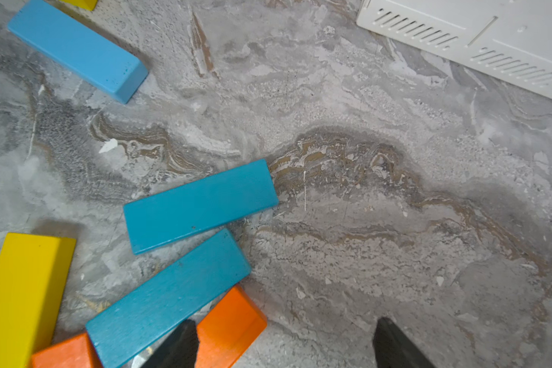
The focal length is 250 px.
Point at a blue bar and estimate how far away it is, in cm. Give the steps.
Location: (110, 67)
Opposite edges: (66, 67), (90, 29)
Apparent size = sqrt((90 - 66)^2 + (67 - 29)^2) = 45 px
Physical size ≈ 3.0 cm
Distance = focal length * physical size / apparent size = 250 * 3.0 / 45 = 16.7 cm
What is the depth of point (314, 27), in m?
0.20
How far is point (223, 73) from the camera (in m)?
0.19
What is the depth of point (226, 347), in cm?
14.3
